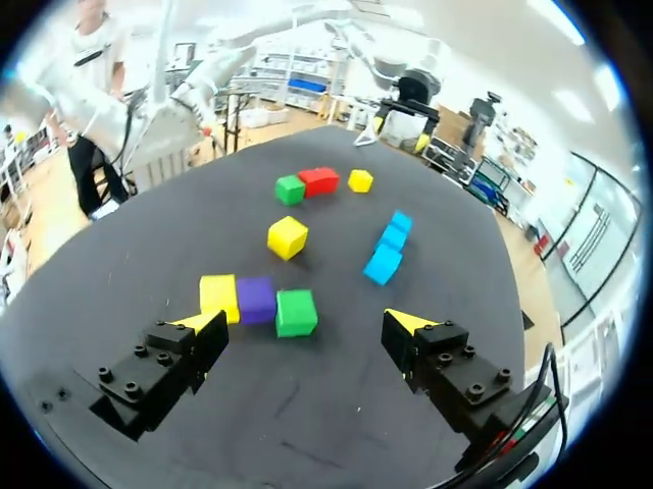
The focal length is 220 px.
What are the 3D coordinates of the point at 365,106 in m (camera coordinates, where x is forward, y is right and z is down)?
(1.884, 0.554, -1.347)

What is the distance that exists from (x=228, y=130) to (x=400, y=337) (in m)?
1.793

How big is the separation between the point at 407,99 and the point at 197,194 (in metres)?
0.454

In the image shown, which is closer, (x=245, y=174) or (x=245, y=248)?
(x=245, y=248)

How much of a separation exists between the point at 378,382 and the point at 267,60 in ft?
14.030

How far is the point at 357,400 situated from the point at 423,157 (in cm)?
391.1

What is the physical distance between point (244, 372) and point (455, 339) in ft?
0.497

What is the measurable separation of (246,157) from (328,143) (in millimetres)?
257

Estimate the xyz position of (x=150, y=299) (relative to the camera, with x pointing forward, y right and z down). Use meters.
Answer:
(0.160, -0.157, 0.061)

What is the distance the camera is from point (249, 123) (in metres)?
2.676

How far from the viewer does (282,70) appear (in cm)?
385.3

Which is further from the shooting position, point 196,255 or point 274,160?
point 274,160

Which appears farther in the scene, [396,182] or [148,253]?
[396,182]

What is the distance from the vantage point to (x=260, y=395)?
13.0 cm

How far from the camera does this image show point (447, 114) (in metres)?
2.771

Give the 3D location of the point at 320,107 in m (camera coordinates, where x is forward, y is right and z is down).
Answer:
(3.846, 0.180, -2.650)

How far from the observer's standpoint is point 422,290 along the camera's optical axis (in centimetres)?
24.6

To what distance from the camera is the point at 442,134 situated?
2955mm

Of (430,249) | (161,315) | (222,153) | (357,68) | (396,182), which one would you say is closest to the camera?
(161,315)

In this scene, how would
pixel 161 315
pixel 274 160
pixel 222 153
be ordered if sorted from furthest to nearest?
1. pixel 222 153
2. pixel 274 160
3. pixel 161 315

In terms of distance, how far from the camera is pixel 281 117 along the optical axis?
3063 millimetres

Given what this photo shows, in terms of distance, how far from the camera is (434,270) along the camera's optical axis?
0.911 ft

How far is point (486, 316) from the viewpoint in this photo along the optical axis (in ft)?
0.755
